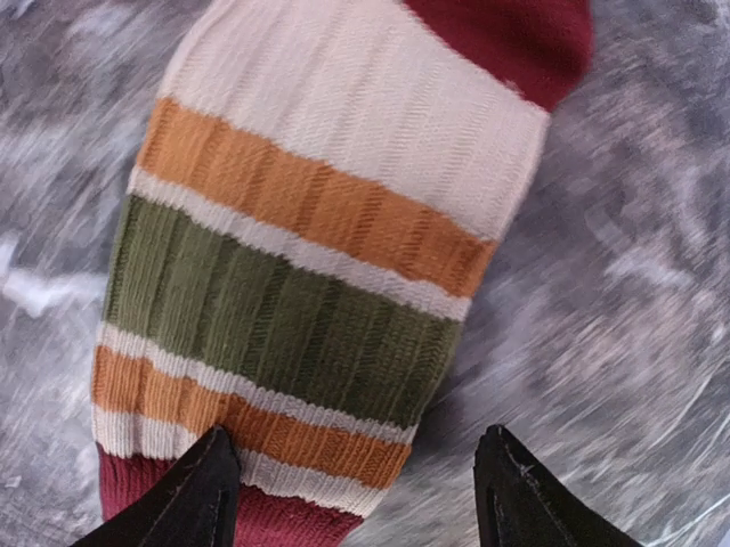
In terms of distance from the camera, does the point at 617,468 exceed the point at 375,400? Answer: Yes.
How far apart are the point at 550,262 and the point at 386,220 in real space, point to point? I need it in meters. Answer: 0.049
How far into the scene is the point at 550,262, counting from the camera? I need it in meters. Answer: 0.098
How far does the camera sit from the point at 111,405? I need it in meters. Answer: 0.084
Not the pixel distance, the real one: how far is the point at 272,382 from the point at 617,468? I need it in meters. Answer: 0.141
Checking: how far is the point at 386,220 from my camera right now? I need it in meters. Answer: 0.086
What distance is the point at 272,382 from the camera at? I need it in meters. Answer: 0.089
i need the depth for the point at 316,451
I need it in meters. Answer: 0.093
